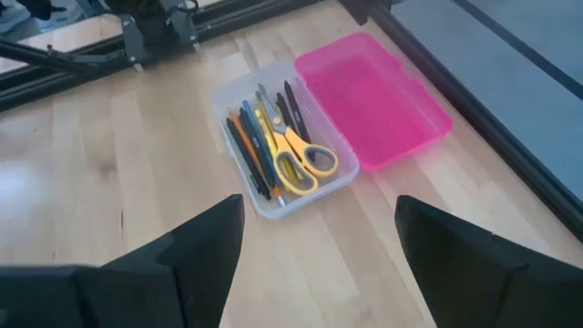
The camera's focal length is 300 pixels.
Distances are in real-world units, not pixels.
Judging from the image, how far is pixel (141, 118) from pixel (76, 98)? 14.0 centimeters.
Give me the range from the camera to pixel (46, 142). 45.4 centimeters.
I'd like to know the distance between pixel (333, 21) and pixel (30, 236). 57.2 centimeters.
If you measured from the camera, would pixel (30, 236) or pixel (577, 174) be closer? Pixel (30, 236).
